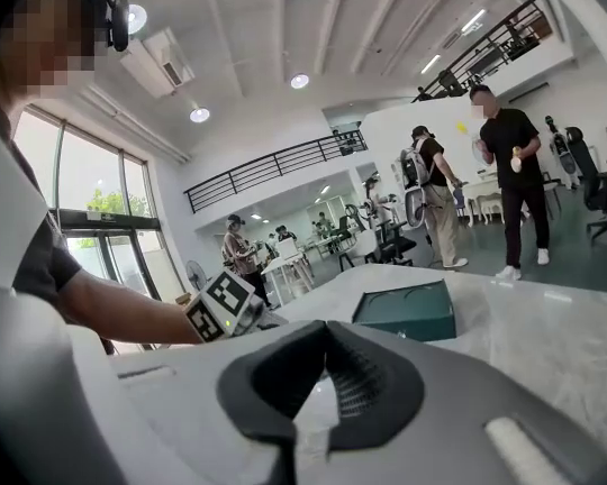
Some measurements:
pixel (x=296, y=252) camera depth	8.3 feet.
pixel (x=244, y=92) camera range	15.0 feet.
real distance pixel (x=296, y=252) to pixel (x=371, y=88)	24.7 feet.
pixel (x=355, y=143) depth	18.4 feet.
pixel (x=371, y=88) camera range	16.7 feet.
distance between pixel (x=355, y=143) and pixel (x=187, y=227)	21.0 feet.
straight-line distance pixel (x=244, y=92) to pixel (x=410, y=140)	18.3 feet.
